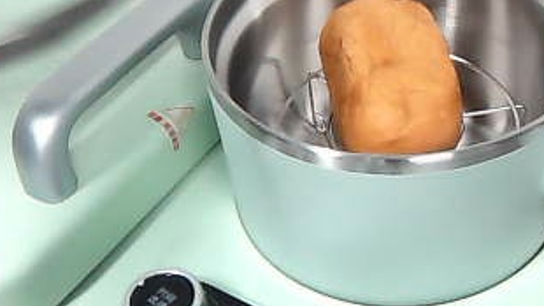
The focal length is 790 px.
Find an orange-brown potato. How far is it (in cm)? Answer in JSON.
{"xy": [390, 72], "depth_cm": 30.6}
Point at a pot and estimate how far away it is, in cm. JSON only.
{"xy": [409, 206], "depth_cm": 28.5}
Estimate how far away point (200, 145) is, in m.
0.392
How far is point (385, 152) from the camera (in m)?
0.304
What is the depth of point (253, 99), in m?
0.357
